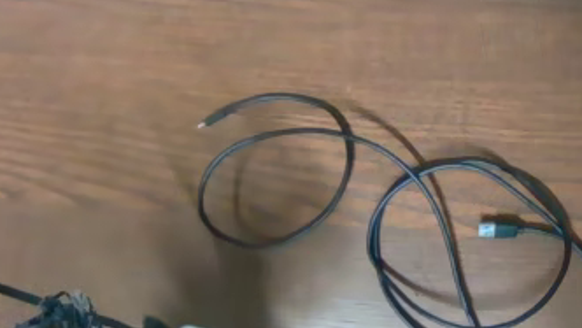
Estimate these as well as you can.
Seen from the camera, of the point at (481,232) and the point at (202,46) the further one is the point at (202,46).
